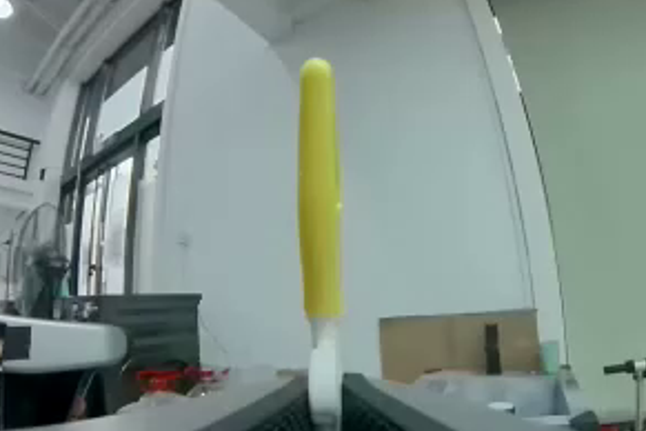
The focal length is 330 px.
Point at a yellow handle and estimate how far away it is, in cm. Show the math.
Location: (318, 178)
Endpoints: (319, 61), (319, 316)
Apparent size = 316 - 61 = 255 px
True size ≈ 8.7 cm
Distance = focal length · true size / apparent size = 330 · 8.7 / 255 = 11.3 cm
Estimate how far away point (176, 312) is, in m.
1.404
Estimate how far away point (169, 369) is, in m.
1.292
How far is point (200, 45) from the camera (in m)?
2.500
